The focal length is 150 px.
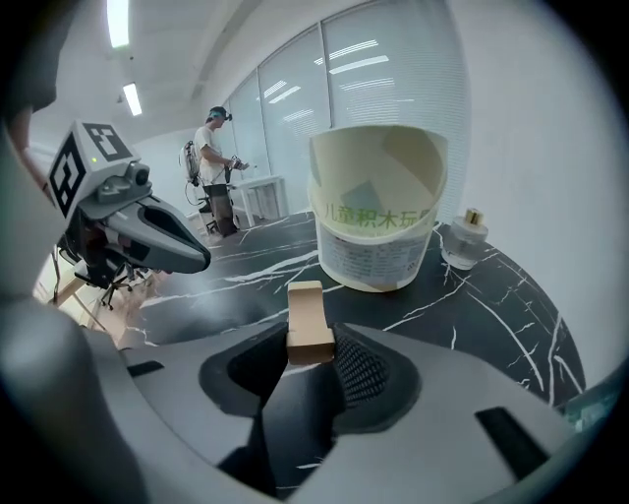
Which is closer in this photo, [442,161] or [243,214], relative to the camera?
[442,161]

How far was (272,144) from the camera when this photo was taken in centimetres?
169.3

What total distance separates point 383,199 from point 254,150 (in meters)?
2.625

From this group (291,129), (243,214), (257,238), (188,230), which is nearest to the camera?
(188,230)

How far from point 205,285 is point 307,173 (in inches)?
65.32

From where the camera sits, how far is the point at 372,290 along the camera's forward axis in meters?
0.189

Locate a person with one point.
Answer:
(214,166)

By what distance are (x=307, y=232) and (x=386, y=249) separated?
23.5 cm

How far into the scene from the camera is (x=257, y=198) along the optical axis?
2.467 meters

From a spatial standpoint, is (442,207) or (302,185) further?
(302,185)

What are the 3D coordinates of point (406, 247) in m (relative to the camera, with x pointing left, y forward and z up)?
(-0.101, 0.149, 0.004)

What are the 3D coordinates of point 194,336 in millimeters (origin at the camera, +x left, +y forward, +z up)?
(158, 147, -112)

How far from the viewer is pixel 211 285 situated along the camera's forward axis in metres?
0.226

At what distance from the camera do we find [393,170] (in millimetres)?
108

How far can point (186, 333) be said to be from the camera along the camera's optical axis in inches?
5.86

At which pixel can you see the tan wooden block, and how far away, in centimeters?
(309, 320), 11.4 centimeters

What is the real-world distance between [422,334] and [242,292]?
0.246 meters

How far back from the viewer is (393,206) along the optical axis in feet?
0.406

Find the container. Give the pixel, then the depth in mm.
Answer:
[378,213], 131 mm

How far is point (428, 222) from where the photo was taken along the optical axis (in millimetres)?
138
